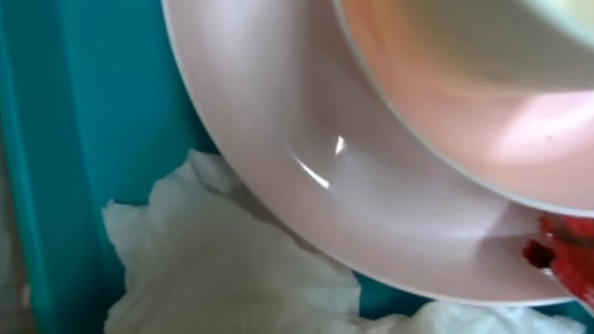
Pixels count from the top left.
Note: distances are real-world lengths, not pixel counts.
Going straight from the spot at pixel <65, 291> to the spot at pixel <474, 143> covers 127 mm.
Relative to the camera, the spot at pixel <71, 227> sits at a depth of 142 mm.
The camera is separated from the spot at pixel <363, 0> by 141 mm.
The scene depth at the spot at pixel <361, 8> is 142 mm.
